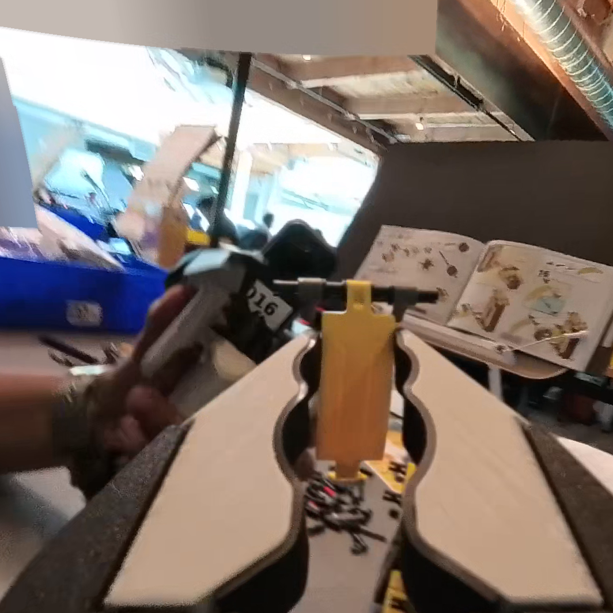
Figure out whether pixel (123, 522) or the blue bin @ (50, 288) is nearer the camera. Pixel (123, 522) is closer.
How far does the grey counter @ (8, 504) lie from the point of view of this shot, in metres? Around 0.307 m.
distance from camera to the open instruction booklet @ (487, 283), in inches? About 22.4 in.
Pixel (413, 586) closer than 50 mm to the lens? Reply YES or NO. NO
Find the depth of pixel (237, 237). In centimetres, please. That's 475.8 cm.
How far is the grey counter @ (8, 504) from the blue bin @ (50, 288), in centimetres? approx 43.7 cm
